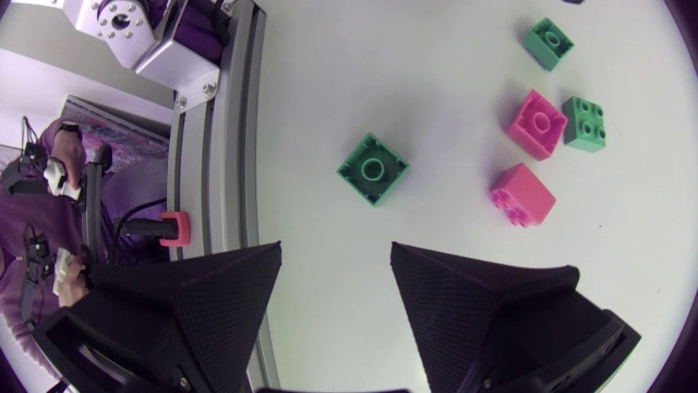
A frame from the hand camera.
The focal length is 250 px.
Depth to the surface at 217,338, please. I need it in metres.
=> I'd estimate 0.062 m.
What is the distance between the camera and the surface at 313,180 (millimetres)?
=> 178 mm.
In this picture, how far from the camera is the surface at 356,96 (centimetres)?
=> 17.4 cm from the camera.
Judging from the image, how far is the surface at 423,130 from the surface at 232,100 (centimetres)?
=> Around 14.1 cm, point to point.
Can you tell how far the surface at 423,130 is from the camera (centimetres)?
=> The depth is 15.6 cm.
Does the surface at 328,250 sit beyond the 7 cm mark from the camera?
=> Yes
